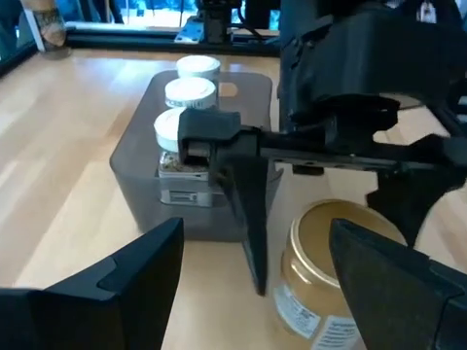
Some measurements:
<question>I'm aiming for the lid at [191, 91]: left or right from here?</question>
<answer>left</answer>
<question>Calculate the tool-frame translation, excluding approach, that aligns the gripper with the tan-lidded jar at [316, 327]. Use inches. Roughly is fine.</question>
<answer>right: 2 inches and down: 3 inches</answer>
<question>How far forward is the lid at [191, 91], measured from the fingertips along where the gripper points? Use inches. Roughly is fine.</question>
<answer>7 inches</answer>
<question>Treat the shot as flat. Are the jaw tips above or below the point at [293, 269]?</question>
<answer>above</answer>
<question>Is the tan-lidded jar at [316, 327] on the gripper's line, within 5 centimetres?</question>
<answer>nope</answer>
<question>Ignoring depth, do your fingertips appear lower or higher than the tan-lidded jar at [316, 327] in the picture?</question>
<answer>higher</answer>
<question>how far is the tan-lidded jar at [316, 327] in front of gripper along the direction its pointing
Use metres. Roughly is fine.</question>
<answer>0.03 metres</answer>
